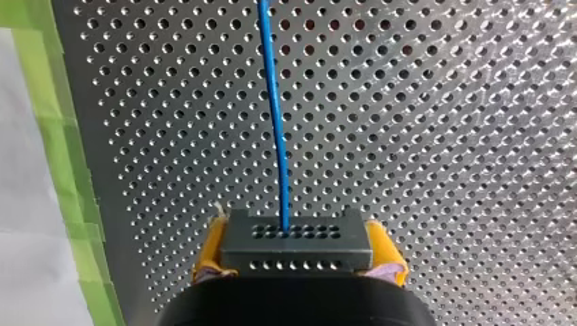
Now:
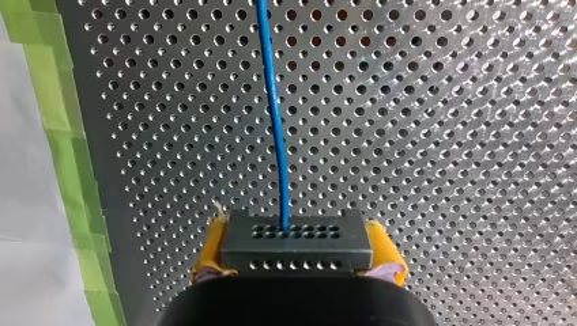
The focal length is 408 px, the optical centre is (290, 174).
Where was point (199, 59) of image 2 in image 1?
[191, 44]
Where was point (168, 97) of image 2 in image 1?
[160, 83]
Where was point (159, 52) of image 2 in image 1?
[151, 36]
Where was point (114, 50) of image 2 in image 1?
[105, 35]
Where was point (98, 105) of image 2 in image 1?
[90, 92]
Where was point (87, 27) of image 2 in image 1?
[77, 11]
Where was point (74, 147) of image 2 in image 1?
[65, 134]
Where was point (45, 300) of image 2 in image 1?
[39, 292]
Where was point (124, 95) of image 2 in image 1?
[116, 81]
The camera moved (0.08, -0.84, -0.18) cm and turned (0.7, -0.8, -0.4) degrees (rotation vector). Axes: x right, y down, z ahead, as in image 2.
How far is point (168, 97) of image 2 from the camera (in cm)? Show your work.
Same point in image 1: (160, 83)
Lens distortion: small
Without the rotation = (160, 83) rotated by (-0.7, 0.8, 0.4) degrees = (167, 88)
Parallax in y = 88 − 97 = -9 px, too small to triangulate
Depth ≈ 37.3 cm
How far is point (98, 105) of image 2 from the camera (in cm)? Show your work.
Same point in image 1: (90, 92)
Lens distortion: small
Without the rotation = (90, 92) rotated by (-0.7, 0.8, 0.4) degrees = (98, 96)
Parallax in y = 96 − 105 = -9 px, too small to triangulate
Depth ≈ 38.1 cm
